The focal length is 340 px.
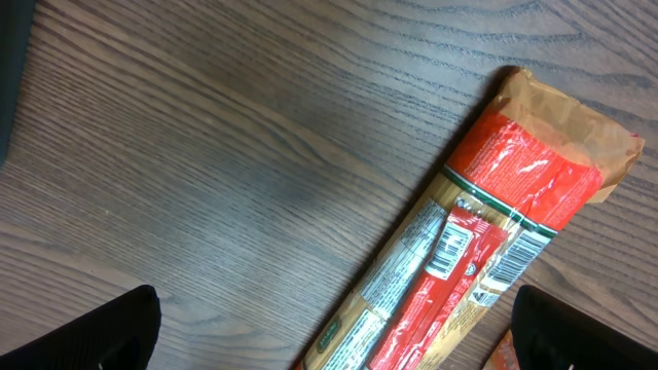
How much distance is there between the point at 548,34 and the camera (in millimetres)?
190

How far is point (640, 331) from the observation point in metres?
0.263

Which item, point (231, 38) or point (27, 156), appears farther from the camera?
point (27, 156)

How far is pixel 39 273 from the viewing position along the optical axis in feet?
0.817

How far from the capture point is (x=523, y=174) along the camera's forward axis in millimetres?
181

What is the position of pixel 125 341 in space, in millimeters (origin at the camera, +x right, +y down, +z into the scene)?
(-48, 36, 78)

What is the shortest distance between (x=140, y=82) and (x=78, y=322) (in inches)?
6.72

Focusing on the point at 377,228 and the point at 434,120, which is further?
the point at 377,228

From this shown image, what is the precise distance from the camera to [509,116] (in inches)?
6.98

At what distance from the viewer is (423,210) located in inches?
8.09

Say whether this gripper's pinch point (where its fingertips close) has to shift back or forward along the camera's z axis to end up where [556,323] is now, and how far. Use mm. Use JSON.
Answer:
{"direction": "back", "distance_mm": 22}

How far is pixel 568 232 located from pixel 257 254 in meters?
0.221

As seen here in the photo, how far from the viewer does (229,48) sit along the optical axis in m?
0.193

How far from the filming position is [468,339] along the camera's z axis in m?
0.268

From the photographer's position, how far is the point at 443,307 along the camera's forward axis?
0.204 m

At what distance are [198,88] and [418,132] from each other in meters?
0.137

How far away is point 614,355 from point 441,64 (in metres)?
0.171

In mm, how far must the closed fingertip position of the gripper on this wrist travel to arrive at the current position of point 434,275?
121

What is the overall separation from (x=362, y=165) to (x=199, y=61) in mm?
117

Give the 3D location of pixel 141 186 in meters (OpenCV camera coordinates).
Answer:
(-0.128, 0.000, 0.223)

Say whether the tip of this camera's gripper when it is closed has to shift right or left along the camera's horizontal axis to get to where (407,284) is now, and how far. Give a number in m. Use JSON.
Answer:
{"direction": "right", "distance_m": 0.048}

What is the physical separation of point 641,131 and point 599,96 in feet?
0.125

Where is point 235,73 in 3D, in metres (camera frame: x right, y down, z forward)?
(-0.057, -0.068, 0.198)

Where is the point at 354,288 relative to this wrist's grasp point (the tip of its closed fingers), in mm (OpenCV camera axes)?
(17, 38, 143)

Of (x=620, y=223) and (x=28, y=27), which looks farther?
(x=620, y=223)
